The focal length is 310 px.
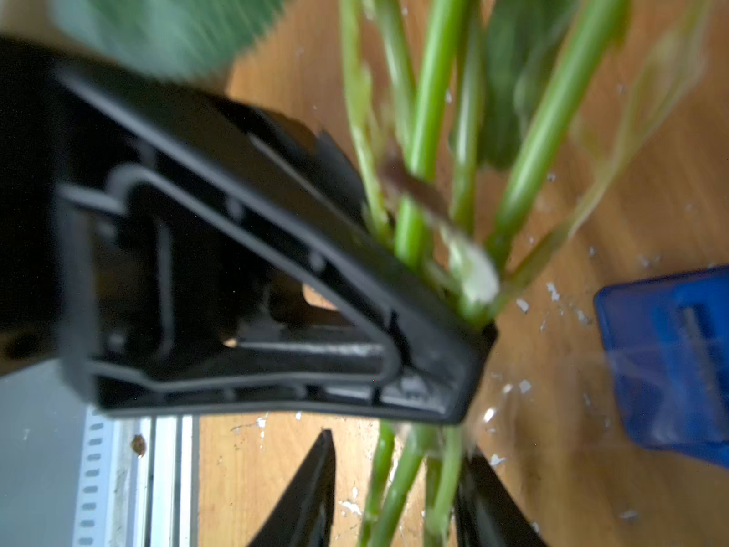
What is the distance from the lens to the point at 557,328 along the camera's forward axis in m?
0.140

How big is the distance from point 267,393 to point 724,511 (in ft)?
0.558

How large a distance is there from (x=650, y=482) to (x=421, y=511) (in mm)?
99

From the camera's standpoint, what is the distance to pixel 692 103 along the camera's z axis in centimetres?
13.2

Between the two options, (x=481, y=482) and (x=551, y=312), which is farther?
(x=551, y=312)

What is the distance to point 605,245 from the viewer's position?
0.450 feet

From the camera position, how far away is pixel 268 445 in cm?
20.1

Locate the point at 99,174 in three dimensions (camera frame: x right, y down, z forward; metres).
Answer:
(-0.047, -0.016, 0.057)

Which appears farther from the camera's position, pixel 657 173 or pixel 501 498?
pixel 657 173

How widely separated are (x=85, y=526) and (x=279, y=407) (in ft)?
1.101

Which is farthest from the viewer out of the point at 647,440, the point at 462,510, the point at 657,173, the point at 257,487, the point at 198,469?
the point at 198,469

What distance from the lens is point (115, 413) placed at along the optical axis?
0.071 m

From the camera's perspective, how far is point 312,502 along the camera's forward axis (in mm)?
72

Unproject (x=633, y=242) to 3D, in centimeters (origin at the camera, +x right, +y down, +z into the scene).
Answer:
(12.4, -1.3, 13.3)

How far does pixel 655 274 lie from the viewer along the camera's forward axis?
0.127 meters

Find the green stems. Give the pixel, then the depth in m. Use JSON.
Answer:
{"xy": [429, 142], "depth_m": 0.052}

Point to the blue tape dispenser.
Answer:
[718,365]

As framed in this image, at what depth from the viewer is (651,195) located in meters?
0.133
